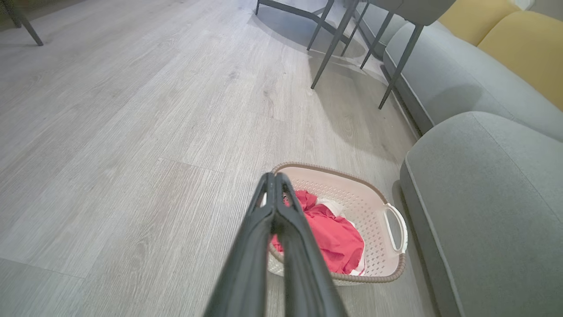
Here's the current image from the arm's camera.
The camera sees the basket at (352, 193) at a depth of 0.541m.
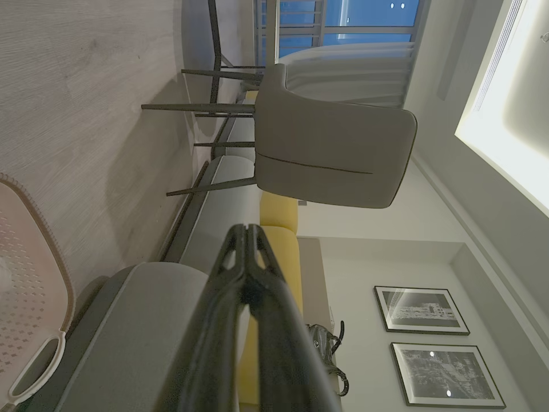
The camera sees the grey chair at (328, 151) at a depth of 0.972m.
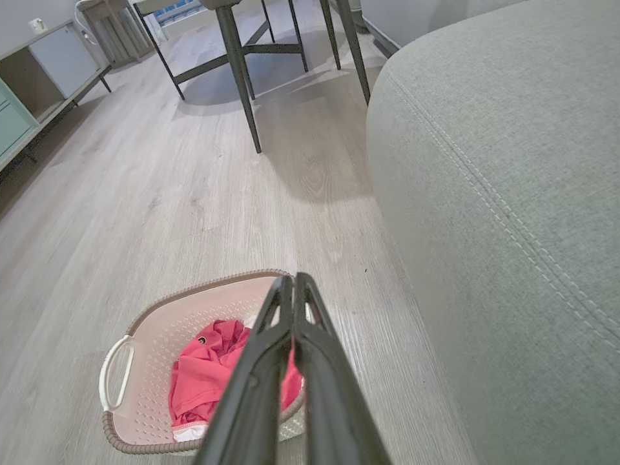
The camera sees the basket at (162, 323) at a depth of 0.501m.
